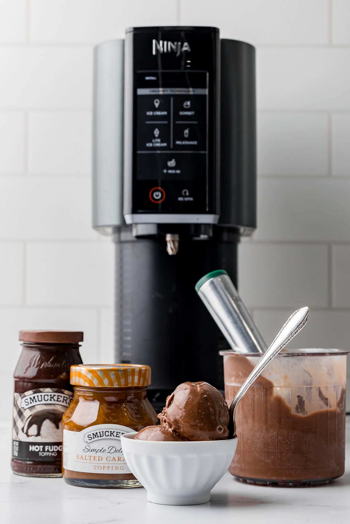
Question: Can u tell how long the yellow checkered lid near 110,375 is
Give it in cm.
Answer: That's around 7.1 cm.

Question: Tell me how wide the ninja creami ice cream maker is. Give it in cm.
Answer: Around 18.0 cm, I'd say.

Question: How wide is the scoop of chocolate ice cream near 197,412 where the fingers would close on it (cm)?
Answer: Looks like 5.5 cm.

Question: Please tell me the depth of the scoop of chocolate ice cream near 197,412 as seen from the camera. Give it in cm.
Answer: That's 75.4 cm.

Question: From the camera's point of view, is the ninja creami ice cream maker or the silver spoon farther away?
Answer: Looks like the ninja creami ice cream maker.

